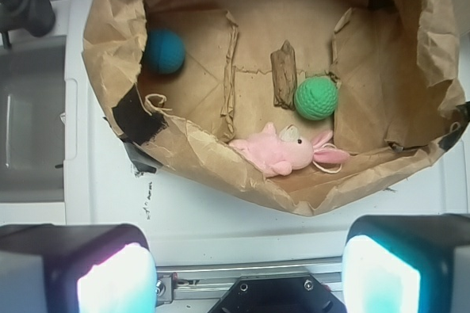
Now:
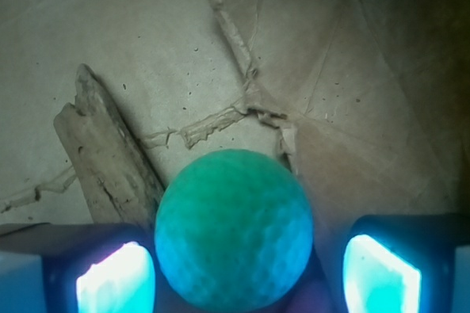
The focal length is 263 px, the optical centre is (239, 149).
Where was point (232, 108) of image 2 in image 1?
[324, 70]
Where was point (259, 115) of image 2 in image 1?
[331, 75]
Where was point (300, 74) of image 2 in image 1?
[349, 69]
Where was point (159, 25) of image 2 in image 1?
[311, 37]
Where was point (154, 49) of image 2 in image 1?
[307, 43]
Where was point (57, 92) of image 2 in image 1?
[273, 44]
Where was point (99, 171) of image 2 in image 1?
[284, 70]
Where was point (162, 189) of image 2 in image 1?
[295, 85]
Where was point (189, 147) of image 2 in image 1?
[305, 77]
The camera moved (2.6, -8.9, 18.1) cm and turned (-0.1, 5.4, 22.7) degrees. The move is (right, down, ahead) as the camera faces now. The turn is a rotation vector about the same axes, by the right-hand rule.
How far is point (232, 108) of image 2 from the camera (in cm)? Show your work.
In image 1: (324, 70)
Lens distortion: small
Corrected for the turn = (324, 70) rotated by (0.1, -5.4, -22.7) degrees = (262, 50)
Parallax in y = 50 - 108 = -58 px
Pixels from centre = 50 - 149 = -99 px
Depth = (focal length * move down - pixels from centre * move ahead) / parallax = (263 * (-8.9) - (-99) * 18.1) / (-58) = (-2340.7 - (-1791.9)) / (-58) = -548.8 / (-58) = 9.5 cm
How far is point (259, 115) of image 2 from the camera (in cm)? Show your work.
In image 1: (331, 75)
Lens distortion: small
Corrected for the turn = (331, 75) rotated by (0.1, -5.4, -22.7) degrees = (270, 52)
Parallax in y = 52 - 115 = -63 px
Pixels from centre = 52 - 149 = -97 px
Depth = (focal length * move down - pixels from centre * move ahead) / parallax = (263 * (-8.9) - (-97) * 18.1) / (-63) = (-2340.7 - (-1755.7)) / (-63) = -585 / (-63) = 9.3 cm
